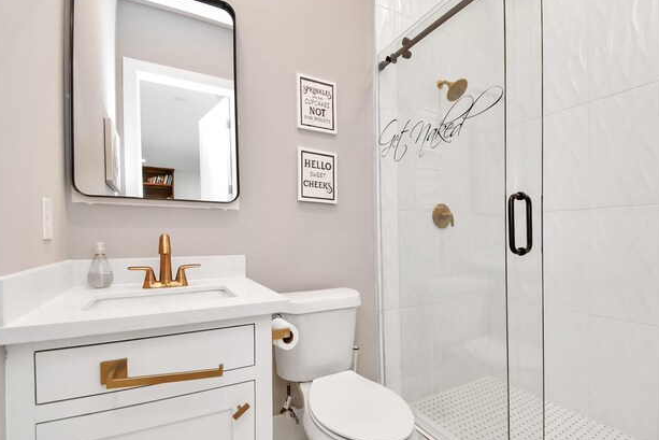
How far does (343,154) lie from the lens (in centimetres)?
165

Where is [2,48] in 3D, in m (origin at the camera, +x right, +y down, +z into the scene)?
(-0.63, -0.33, 0.64)

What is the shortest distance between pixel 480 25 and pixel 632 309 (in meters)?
1.28

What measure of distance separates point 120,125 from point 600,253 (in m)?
2.00

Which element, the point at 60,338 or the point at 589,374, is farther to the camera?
the point at 589,374

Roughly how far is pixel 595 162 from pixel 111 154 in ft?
6.45

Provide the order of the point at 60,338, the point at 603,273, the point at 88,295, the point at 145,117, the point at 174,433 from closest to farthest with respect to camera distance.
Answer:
the point at 60,338 → the point at 174,433 → the point at 88,295 → the point at 145,117 → the point at 603,273

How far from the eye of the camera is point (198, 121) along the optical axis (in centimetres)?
130

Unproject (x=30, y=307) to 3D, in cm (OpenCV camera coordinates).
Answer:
(-65, 19, 73)

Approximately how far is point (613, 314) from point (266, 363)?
1476mm

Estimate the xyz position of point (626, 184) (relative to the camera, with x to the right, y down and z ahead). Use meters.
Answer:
(1.23, -0.15, 1.37)

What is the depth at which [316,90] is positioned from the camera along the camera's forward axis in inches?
61.6

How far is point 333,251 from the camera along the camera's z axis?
162 cm

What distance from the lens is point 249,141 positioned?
4.62 feet

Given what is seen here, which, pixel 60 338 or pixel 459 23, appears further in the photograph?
pixel 459 23

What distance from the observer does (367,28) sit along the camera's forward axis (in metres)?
1.74

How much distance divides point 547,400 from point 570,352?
267mm

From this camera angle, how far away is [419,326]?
1547 mm

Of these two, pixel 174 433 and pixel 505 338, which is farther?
pixel 505 338

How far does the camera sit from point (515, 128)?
42.4 inches

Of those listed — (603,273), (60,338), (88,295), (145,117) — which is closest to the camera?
(60,338)

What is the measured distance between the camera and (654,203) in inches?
50.7

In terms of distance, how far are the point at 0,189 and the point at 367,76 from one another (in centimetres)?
153
